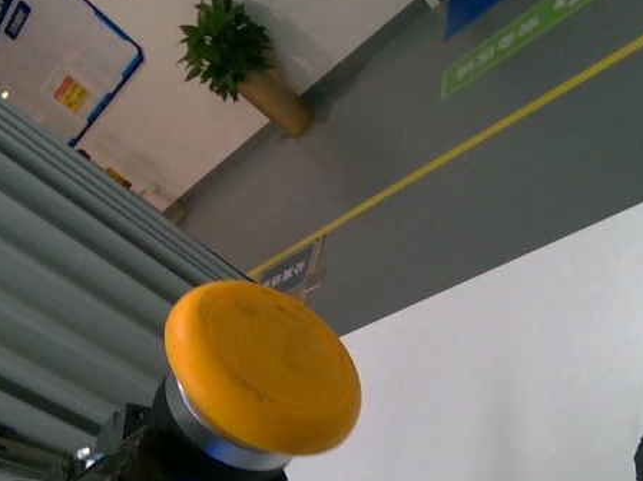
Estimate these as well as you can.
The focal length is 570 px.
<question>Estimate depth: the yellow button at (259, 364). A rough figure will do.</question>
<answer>about 91 millimeters</answer>
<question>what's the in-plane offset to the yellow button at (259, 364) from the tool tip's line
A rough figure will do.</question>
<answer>left 20 millimeters, then up 17 millimeters</answer>
